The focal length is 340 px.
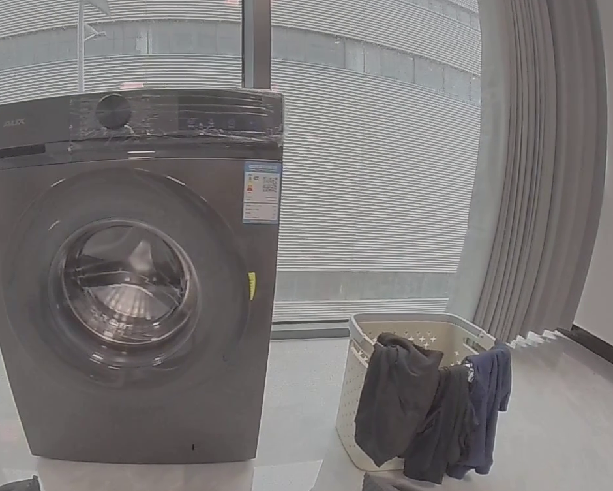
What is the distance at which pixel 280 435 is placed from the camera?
871 millimetres

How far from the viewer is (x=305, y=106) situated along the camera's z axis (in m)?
1.415

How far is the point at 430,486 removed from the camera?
0.762m

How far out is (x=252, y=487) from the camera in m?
0.667

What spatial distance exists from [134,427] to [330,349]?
98.1cm

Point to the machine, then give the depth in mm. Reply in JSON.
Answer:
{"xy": [130, 269], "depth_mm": 572}

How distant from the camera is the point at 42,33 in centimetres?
96.3

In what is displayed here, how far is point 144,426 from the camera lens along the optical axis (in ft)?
2.040

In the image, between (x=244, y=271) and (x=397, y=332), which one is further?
(x=397, y=332)

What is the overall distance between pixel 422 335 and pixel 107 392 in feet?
2.878

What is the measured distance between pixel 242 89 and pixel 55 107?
0.322 m

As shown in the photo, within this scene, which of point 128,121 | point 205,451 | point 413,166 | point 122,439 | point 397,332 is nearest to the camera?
point 128,121

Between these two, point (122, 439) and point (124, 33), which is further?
point (124, 33)

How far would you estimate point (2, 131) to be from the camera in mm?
427

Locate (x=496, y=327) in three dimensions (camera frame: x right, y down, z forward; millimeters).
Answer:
(951, 356, 1625)

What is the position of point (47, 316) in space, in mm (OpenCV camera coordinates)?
(-493, 125, 516)

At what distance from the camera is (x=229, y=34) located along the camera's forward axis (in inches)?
48.55

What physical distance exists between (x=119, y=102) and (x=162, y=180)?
0.153 metres
